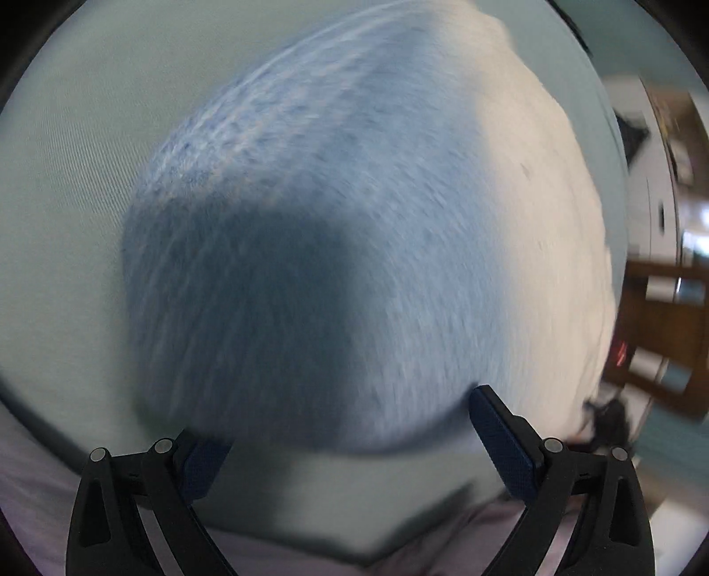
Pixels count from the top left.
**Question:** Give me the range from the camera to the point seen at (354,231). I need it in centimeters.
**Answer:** 11

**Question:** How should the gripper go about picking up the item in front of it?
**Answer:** Pinch a fold of the soft fabric gently between the jaws and lift slowly so it doesn't snag.

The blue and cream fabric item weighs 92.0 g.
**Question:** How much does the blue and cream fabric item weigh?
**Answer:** 92.0 g

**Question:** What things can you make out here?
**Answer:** Blue and cream fabric, gripper jaws, pale green-grey surface, pinkish-grey cloth, wooden chair, white furniture

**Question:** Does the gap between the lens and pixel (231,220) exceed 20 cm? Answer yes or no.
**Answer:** no

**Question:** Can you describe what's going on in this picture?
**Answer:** A gripper with two dark jaws hovers over a soft, blurry blue and cream fabric item lying on a pale green-grey surface. Off to the right, out of focus, are brown wooden furniture and some white furniture. The view looks tilted, and a shadow falls across part of the fabric.

